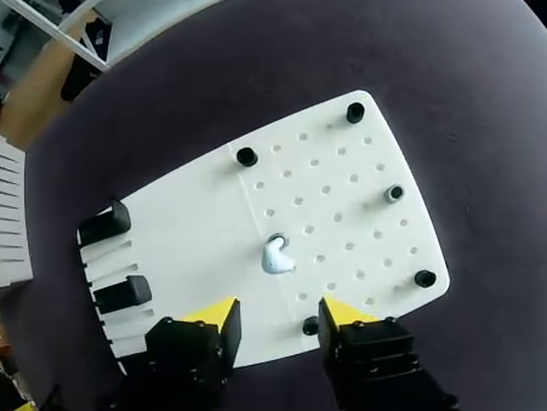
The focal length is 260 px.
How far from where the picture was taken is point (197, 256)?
179 millimetres

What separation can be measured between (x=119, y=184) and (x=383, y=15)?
30.0 cm

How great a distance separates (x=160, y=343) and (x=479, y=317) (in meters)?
0.211

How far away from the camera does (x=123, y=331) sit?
0.186 meters

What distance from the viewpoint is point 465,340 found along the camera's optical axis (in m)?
0.137

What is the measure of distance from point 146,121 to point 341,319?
22.7cm

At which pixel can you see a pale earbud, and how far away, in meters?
(274, 256), 0.137 meters

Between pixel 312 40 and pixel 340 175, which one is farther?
pixel 312 40

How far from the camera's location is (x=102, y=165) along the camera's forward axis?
218 mm

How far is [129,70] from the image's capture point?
0.230 meters

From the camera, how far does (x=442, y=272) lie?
144mm

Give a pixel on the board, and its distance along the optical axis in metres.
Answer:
(340, 188), 0.165 metres

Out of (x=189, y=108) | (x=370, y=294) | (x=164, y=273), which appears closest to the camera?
(x=370, y=294)

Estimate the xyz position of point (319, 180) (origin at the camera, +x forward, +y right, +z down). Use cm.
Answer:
(16.8, 3.0, -1.7)

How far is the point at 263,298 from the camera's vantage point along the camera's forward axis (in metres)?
0.166

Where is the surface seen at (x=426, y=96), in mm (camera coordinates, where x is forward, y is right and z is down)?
(164, 120, -88)

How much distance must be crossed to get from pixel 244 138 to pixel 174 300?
134mm

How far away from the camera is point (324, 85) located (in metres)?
0.181

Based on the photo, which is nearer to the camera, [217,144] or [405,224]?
[405,224]
